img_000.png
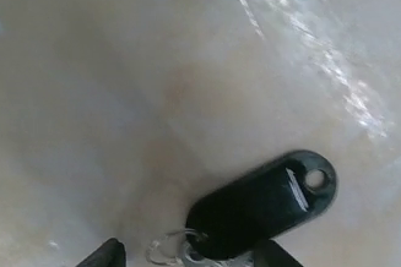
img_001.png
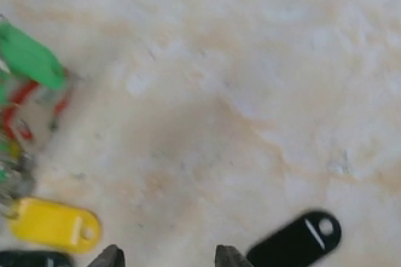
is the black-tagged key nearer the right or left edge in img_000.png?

Right

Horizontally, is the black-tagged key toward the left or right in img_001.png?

Right

